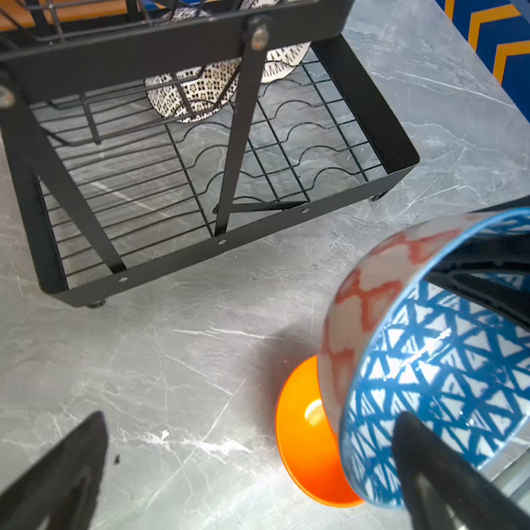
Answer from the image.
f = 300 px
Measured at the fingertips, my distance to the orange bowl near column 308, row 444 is 22.3 centimeters.
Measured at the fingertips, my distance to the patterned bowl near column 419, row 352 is 10.0 centimeters.
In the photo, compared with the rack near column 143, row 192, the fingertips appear lower.
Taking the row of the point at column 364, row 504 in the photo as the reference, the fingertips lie above it.
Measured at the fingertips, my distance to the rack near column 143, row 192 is 31.2 centimeters.
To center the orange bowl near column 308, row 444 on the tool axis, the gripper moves 5.2 centimeters to the right and 18.4 centimeters down.
